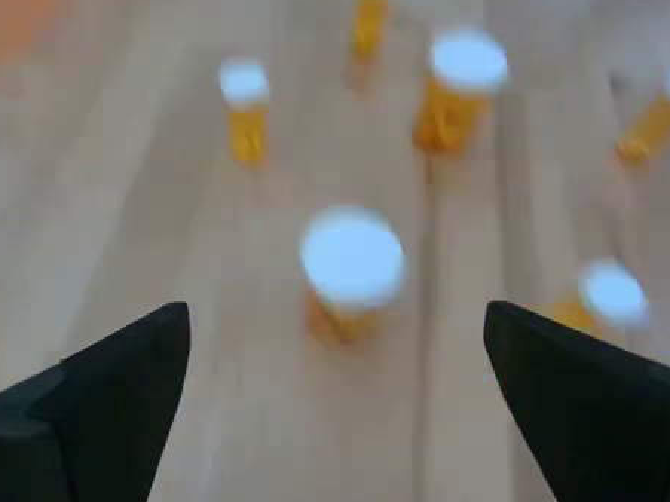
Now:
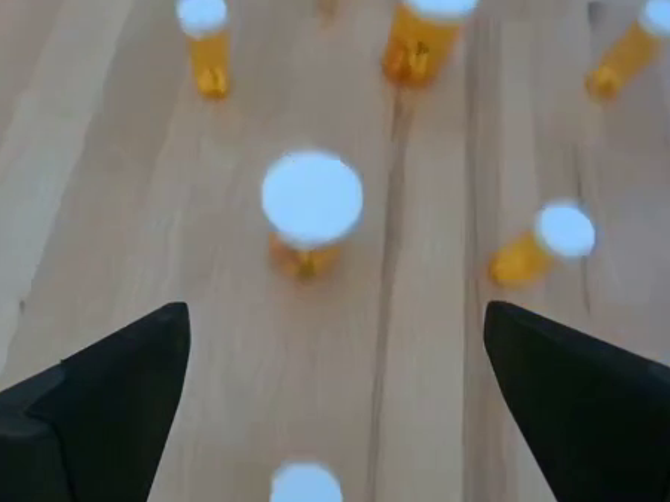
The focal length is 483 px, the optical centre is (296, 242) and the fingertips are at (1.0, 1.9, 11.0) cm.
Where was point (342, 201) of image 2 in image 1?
[381, 258]
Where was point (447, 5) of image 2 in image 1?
[476, 78]
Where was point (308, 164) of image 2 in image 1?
[349, 221]
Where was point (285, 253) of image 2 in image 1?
[320, 316]
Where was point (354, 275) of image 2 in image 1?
[391, 345]
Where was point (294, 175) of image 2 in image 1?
[335, 235]
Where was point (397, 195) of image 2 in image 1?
[432, 258]
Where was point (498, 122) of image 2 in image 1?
[529, 189]
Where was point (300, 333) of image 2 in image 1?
[336, 402]
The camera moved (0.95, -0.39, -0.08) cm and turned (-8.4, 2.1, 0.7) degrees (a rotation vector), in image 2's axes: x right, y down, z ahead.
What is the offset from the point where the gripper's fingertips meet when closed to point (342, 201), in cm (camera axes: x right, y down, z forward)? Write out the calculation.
Match in image 1: (381, 258)
Lens distortion: small
Corrected for the turn = (381, 258) rotated by (8.4, -2.1, -0.7) degrees = (363, 186)
Disparity in x = 363 - 342 = 21 px
Pixels from centre = 363 - 296 = 67 px
Depth = (focal length * move right - pixels from centre * move ahead) / disparity = (483 * 0.95 - 67 * (-0.08)) / 21 = (458.85 - (-5.36)) / 21 = 464.21 / 21 = 22.1 cm
Right of the camera = (x - centre x) * depth / focal length = (342 - 296) * 22.1 / 483 = 2.1 cm
Down from the camera = (y - centre y) * depth / focal length = (201 - 242) * 22.1 / 483 = -1.9 cm
From the fingertips = (right, down, depth) - fingertips = (2.1, -1.9, 22.1) - (1.0, 1.9, 11.0) = (1.1, -3.8, 11.1) cm
Is that point where the fingertips would close? no
